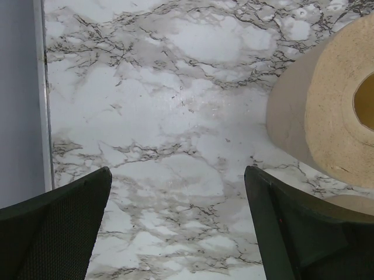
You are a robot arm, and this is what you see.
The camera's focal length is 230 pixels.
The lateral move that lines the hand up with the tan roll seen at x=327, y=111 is 9.7cm right.
